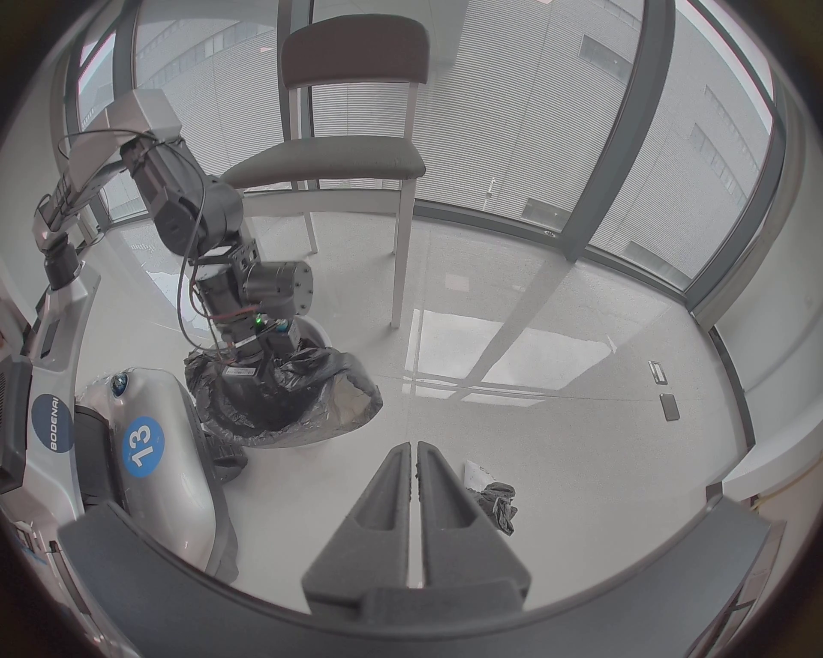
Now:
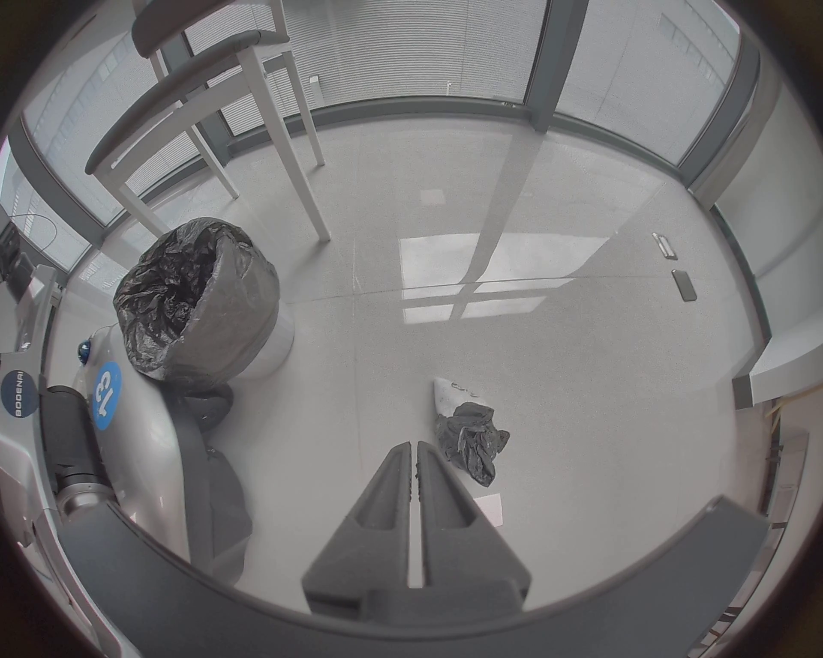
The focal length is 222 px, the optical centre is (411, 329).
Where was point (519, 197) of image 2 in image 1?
[544, 319]
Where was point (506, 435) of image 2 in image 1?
[514, 504]
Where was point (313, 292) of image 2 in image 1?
[378, 366]
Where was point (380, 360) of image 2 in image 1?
[425, 435]
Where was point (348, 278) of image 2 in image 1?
[408, 363]
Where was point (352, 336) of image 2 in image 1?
[406, 412]
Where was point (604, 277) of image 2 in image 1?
[598, 393]
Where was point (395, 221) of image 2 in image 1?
[449, 324]
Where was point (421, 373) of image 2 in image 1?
[454, 451]
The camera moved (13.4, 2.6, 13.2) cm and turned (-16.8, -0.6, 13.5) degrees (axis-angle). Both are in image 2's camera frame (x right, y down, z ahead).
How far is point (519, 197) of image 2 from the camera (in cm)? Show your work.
Same point in image 1: (544, 319)
Lens distortion: too large to triangulate
Depth ≈ 54.6 cm
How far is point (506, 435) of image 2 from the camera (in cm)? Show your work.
Same point in image 1: (514, 504)
Lens distortion: too large to triangulate
Depth ≈ 28.6 cm
